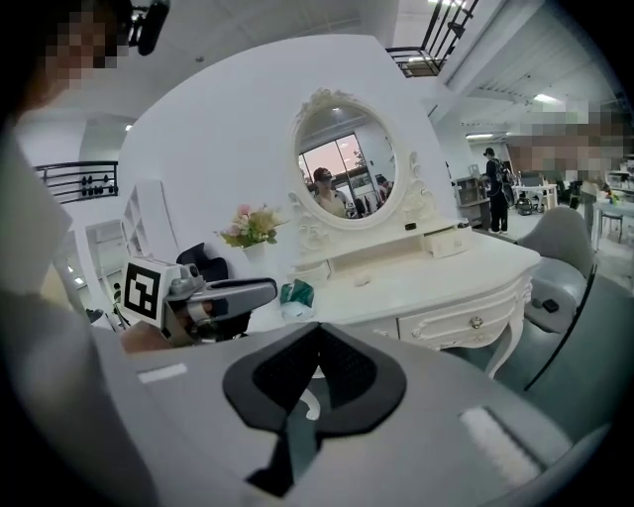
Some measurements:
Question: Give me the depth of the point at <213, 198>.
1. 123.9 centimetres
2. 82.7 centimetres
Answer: 2.

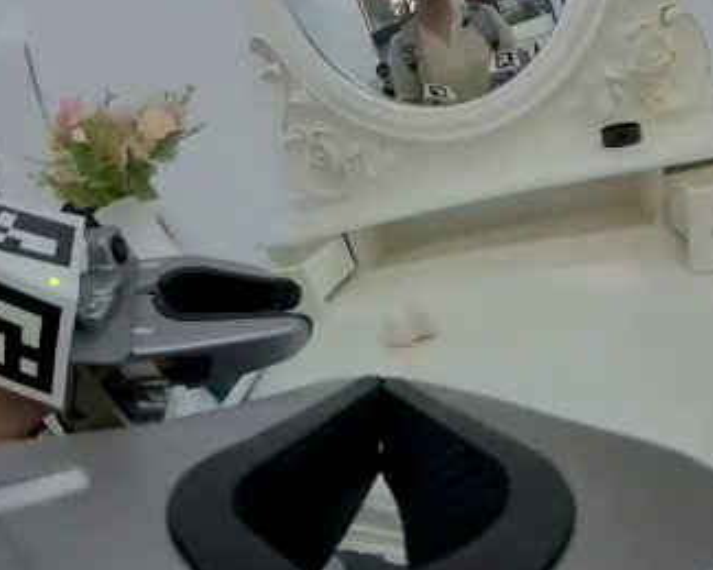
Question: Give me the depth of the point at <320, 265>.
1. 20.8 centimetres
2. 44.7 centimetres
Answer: 2.

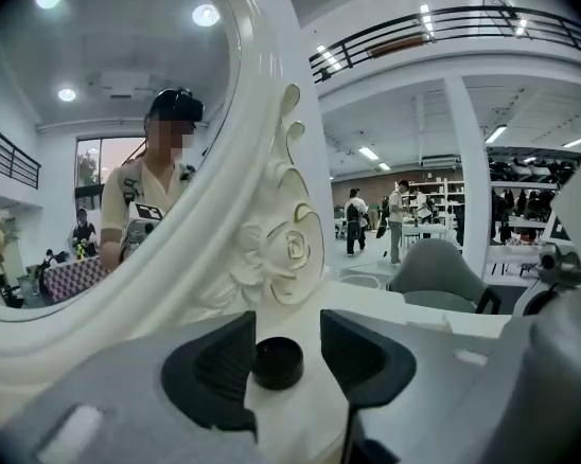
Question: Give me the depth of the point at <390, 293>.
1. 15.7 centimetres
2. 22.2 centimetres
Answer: 2.

